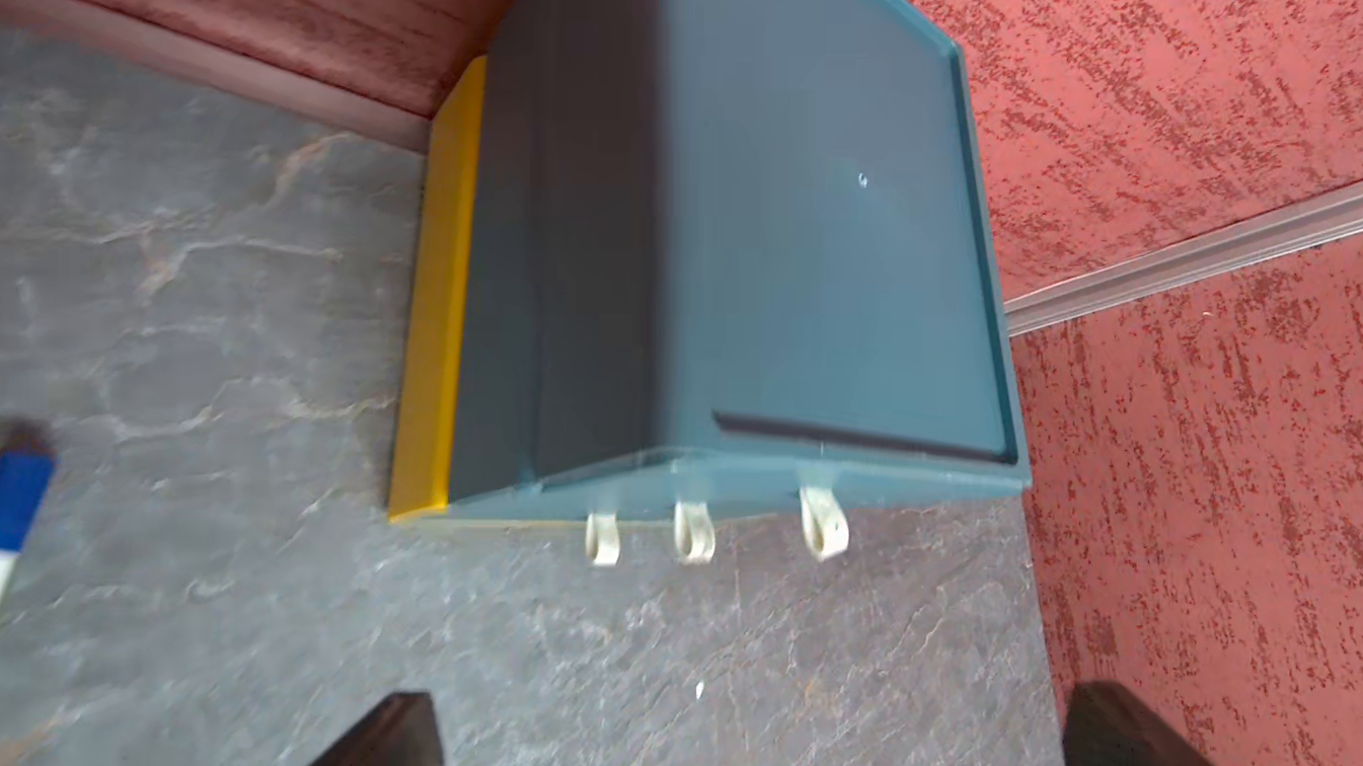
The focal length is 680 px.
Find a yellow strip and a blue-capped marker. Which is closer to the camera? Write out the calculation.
Yellow strip: at (427, 416), depth ≈ 29.0 cm
Blue-capped marker: at (7, 505), depth ≈ 23.1 cm
Depths: 23.1 < 29.0
Answer: blue-capped marker
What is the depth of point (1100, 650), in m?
0.72
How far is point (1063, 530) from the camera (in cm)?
76.7
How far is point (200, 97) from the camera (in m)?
0.31
